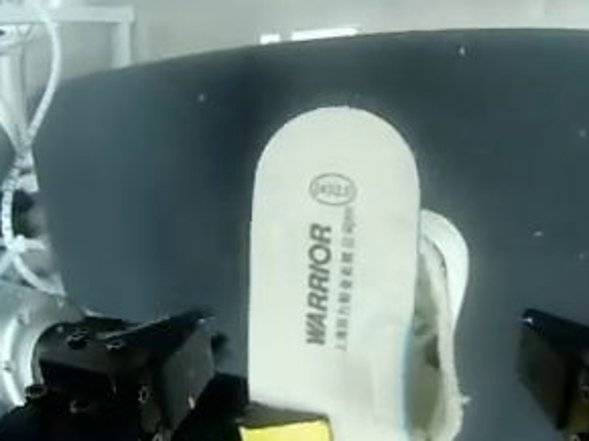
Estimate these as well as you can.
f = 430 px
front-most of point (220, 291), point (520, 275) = point (520, 275)
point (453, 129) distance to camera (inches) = 10.8
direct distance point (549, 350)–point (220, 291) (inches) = 15.0
